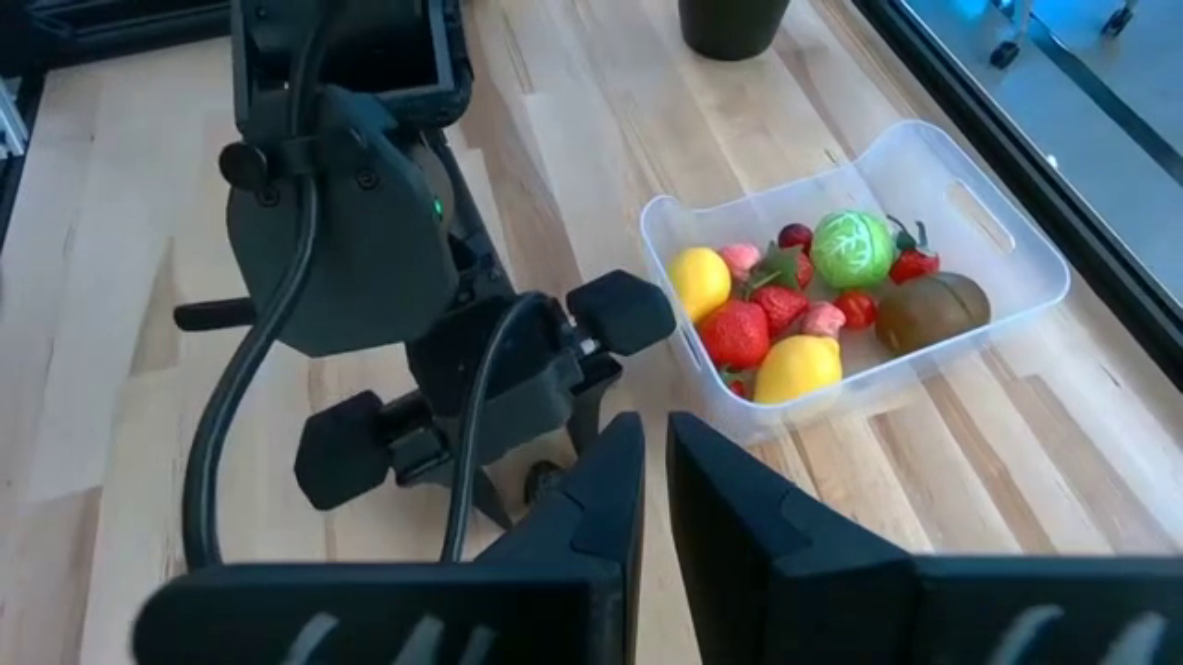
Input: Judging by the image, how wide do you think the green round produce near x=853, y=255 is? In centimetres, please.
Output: Roughly 4.8 centimetres.
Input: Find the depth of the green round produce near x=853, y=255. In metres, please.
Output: Roughly 0.358 metres.
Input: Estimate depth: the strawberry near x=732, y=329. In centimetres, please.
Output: Roughly 35.1 centimetres.
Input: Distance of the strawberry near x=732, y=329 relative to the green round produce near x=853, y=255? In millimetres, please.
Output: Roughly 87 millimetres.
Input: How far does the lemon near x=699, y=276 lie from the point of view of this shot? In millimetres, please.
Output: Roughly 359 millimetres.
